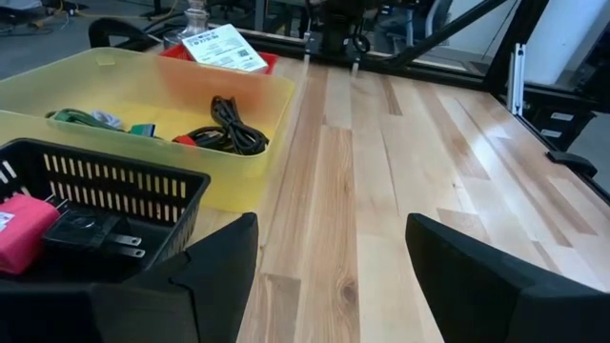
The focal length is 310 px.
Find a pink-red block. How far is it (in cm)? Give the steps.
Pixel: (19, 233)
Edges: (29, 195), (29, 265)
Apparent size = 265 - 195 = 70 px
True size: about 4.7 cm
Distance from the camera = focal length * true size / apparent size = 310 * 4.7 / 70 = 20.8 cm
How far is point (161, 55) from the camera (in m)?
0.38
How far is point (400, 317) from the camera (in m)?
0.22
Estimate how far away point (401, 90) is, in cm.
61.5
